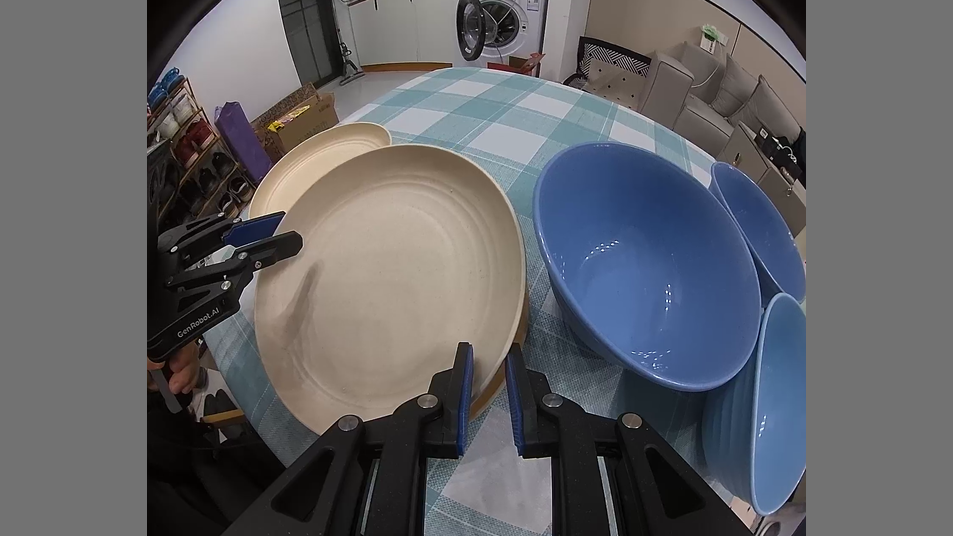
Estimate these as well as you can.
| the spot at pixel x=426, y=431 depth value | 65mm |
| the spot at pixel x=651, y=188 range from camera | 163mm |
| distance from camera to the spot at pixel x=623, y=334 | 159mm |
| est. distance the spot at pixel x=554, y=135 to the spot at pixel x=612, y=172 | 175mm |
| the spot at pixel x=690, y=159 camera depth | 305mm |
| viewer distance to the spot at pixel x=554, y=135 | 303mm |
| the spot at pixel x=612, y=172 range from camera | 163mm |
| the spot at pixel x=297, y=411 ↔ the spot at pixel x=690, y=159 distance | 592mm |
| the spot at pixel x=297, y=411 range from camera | 124mm |
